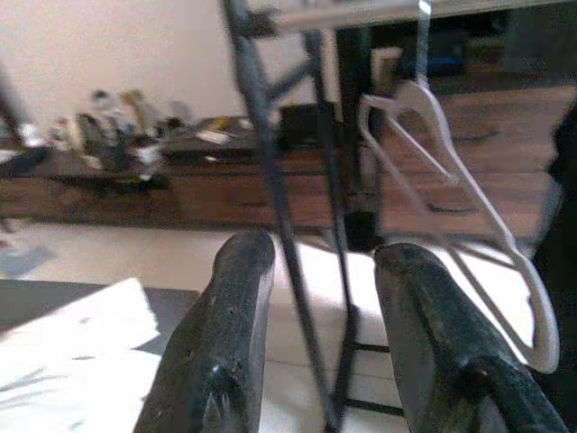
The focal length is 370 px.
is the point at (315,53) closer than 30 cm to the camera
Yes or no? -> No
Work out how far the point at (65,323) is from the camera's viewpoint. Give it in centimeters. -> Depth: 57.1 cm.
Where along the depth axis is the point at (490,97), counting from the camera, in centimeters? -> About 86.1 cm.
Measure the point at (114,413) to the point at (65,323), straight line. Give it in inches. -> About 6.6 in.
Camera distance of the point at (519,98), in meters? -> The depth is 0.851 m.
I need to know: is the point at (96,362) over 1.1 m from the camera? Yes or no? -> No
